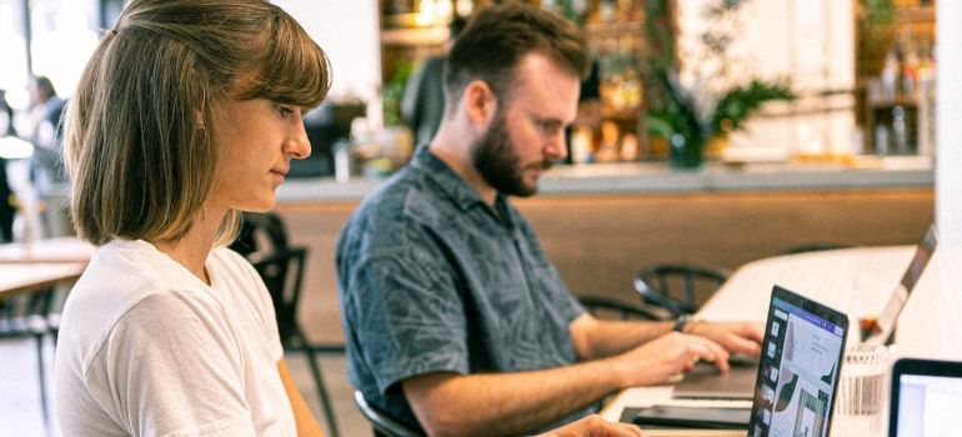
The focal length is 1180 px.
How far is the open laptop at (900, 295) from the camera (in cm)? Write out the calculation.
Opposite edges: (933, 223), (872, 345)
Actual size ~ 23.5 cm
Apparent size = sqrt((933 - 872)**2 + (345 - 223)**2) = 136 px
Distance from the camera = focal length * actual size / apparent size = 1180 * 23.5 / 136 = 203.9 cm
